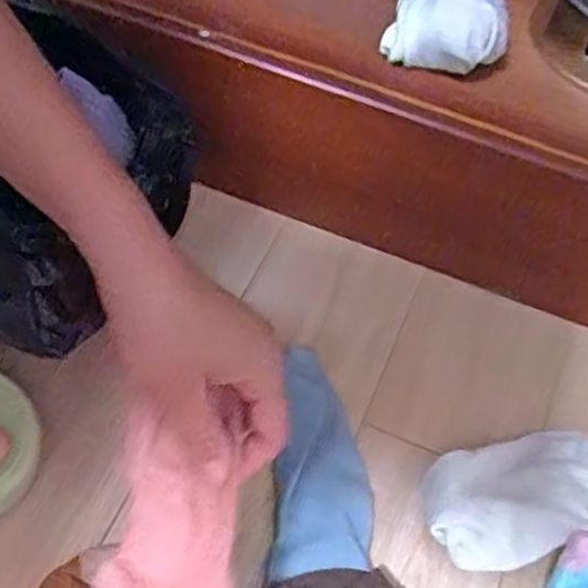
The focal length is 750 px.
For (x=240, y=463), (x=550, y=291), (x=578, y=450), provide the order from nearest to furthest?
(x=240, y=463) → (x=578, y=450) → (x=550, y=291)

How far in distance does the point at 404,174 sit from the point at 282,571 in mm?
298

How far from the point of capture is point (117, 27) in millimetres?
569

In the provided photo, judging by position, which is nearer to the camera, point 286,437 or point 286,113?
point 286,437

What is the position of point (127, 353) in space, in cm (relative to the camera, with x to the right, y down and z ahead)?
(-8.5, 3.0, 37.5)

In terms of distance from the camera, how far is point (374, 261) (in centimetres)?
63.7

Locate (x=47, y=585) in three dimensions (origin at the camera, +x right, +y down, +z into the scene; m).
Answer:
(-0.148, 0.174, 0.425)

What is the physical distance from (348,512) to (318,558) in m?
0.038

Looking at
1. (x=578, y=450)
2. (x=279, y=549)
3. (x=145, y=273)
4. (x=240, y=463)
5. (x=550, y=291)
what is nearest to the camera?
(x=145, y=273)

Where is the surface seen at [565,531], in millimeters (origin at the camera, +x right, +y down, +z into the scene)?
(169, 148, 462)

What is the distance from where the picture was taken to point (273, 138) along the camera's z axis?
58.8 centimetres

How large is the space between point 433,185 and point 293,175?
0.111m

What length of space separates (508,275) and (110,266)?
35.5 centimetres

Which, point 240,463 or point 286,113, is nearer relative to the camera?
point 240,463

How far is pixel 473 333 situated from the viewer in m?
0.635

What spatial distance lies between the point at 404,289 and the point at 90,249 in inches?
13.49

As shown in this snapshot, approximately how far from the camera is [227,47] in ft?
1.766

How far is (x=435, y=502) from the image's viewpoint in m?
0.480

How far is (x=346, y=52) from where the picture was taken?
22.45 inches

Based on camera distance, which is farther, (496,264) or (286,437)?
(496,264)

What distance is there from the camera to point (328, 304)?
2.200ft

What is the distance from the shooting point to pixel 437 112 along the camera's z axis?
0.532 metres

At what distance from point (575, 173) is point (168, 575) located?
36.8 cm
